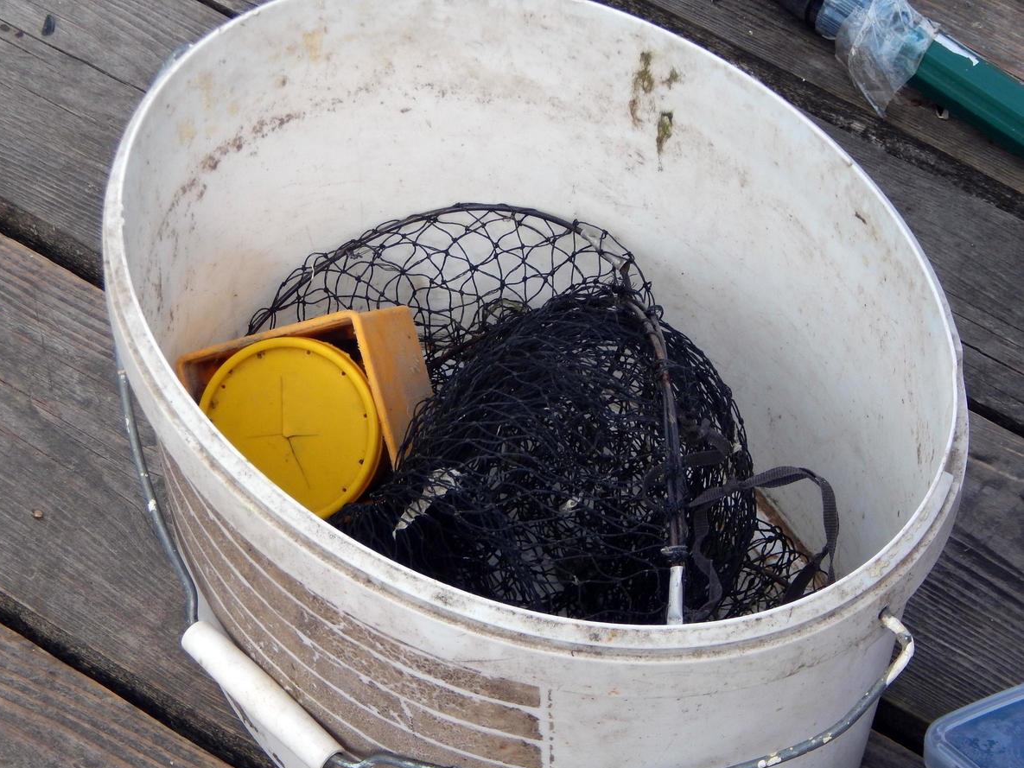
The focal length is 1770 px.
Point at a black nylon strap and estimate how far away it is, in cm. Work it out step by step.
Location: (747, 485)
Opposite edges: (691, 555), (835, 501)
Size in pixels = √((835 - 691)² + (555 - 501)²) = 154 px
Actual size ≈ 6.5 cm
Depth = focal length · actual size / size in pixels = 1770 · 6.5 / 154 = 74.7 cm
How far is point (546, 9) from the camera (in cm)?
84.0
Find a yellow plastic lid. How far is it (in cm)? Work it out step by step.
Location: (300, 419)
Opposite edges: (232, 356), (368, 485)
Size in pixels = √((368 - 232)² + (485 - 356)²) = 187 px
Actual size ≈ 9.1 cm
Depth = focal length · actual size / size in pixels = 1770 · 9.1 / 187 = 86.1 cm
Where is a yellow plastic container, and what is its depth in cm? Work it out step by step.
Location: (361, 345)
Opposite edges: (182, 356), (427, 369)
Size in pixels = √((427 - 182)² + (369 - 356)²) = 245 px
Actual size ≈ 12.1 cm
Depth = focal length · actual size / size in pixels = 1770 · 12.1 / 245 = 87.4 cm
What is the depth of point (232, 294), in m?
0.93
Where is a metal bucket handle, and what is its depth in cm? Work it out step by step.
Location: (333, 753)
Opposite edges: (186, 634), (830, 742)
Size in pixels = √((830 - 186)² + (742 - 634)²) = 653 px
Actual size ≈ 27.8 cm
Depth = focal length · actual size / size in pixels = 1770 · 27.8 / 653 = 75.4 cm
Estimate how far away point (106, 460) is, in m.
0.97
